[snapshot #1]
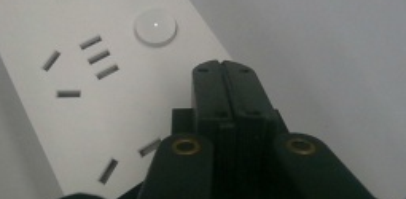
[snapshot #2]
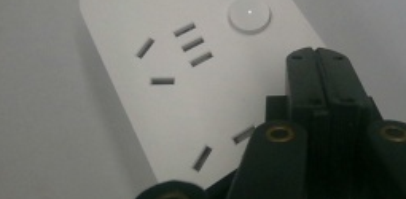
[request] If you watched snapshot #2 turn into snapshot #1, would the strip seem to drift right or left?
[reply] left
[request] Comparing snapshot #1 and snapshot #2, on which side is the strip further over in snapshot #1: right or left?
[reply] left
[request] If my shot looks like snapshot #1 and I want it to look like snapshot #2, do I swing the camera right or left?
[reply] left
